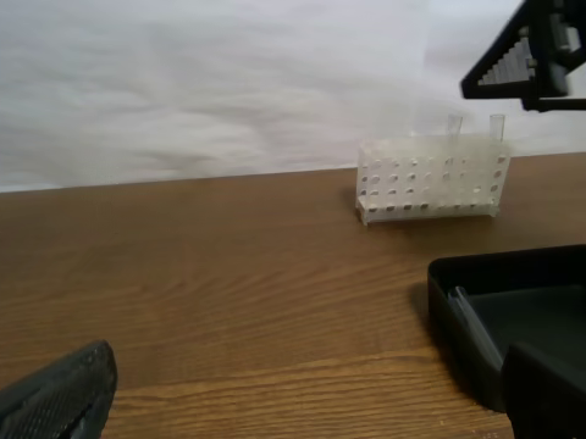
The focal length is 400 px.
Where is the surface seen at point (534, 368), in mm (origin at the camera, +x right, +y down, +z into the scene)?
(51, 32, 82)

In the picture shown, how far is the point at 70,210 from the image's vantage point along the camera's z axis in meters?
0.545

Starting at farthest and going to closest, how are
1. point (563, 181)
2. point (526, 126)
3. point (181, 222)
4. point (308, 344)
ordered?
point (526, 126)
point (563, 181)
point (181, 222)
point (308, 344)

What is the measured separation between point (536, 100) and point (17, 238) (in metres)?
0.555

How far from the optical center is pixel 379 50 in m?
0.568

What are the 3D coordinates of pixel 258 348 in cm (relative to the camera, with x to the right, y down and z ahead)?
(-2.8, 10.6, 32.4)

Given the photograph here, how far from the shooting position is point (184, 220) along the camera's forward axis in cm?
51.4

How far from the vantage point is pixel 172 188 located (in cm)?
59.6

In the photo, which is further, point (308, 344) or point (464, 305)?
point (464, 305)

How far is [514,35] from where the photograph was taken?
26.7 cm

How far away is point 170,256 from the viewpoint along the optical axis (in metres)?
0.443

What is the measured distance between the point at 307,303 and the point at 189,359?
115 millimetres

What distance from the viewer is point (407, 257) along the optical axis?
43.2cm

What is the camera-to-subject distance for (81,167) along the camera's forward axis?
0.597m

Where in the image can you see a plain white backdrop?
(167, 84)

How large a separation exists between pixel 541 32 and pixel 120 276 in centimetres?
42.0

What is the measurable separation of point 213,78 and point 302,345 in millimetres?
400

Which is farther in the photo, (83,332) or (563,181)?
(563,181)
